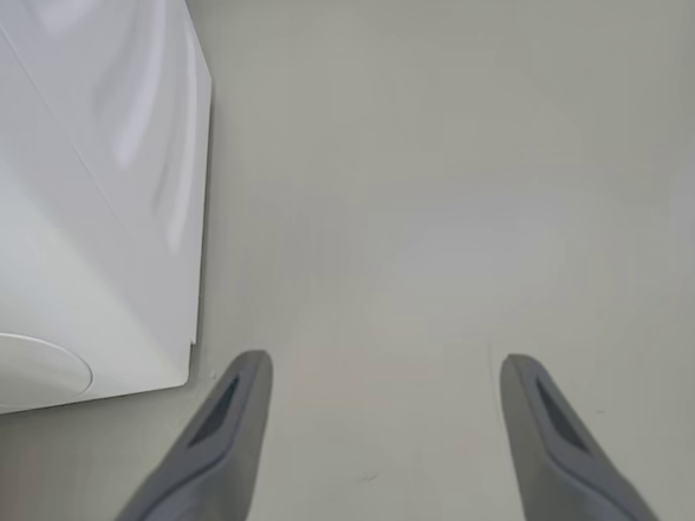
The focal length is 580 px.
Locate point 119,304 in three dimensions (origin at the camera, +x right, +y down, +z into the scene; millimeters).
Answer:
(-132, 26, 341)

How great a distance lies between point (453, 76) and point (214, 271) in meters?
0.322

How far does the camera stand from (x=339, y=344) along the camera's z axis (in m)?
0.435

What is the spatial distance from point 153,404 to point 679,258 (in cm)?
41.0

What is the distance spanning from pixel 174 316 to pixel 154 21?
0.237 meters

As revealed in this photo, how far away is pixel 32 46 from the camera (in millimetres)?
275

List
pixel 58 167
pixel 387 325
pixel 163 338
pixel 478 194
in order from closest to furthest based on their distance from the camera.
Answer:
pixel 58 167, pixel 163 338, pixel 387 325, pixel 478 194

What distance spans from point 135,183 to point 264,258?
147mm

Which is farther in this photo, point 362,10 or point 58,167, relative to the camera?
point 362,10

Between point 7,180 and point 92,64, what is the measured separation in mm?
108

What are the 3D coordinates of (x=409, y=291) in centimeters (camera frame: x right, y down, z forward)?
(4.9, 2.4, 45.3)

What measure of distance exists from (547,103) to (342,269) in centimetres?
27.0

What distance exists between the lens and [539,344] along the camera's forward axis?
1.336ft

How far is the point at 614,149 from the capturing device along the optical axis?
1.672 ft

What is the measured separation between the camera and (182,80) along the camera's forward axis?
0.520 metres

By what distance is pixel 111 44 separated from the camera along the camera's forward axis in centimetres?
37.1

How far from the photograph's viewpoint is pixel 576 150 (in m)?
0.515

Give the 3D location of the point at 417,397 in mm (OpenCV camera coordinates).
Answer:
(49, 95, 398)

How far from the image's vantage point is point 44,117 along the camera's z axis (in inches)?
10.90

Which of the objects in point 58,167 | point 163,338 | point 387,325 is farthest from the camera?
point 387,325

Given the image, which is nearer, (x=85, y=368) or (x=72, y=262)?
(x=72, y=262)

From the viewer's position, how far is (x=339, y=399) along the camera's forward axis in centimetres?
40.7

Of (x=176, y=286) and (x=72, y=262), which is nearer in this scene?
(x=72, y=262)
